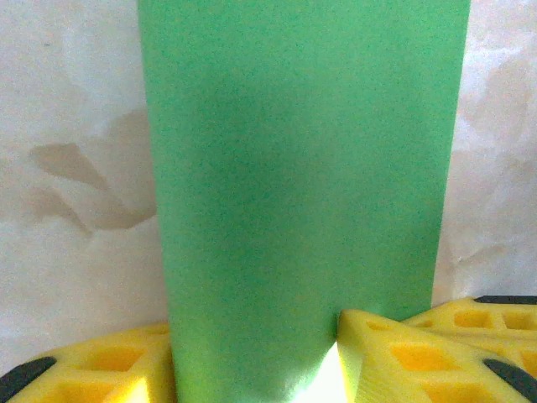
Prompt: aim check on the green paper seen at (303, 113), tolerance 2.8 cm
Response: No

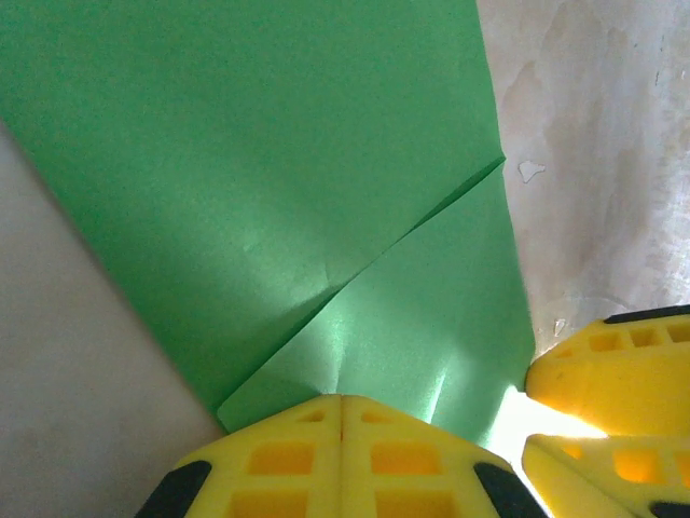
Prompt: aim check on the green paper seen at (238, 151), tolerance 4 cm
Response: No

